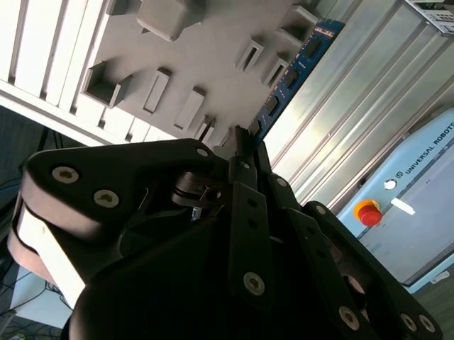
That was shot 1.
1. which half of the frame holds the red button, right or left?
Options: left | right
right
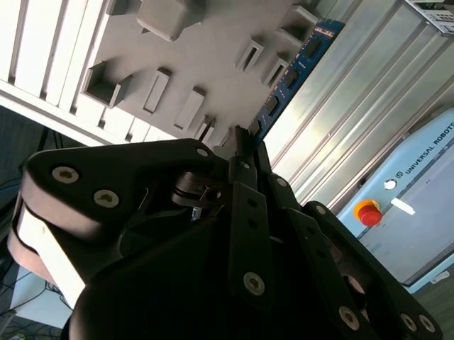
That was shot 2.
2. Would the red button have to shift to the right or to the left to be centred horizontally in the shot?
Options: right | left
left
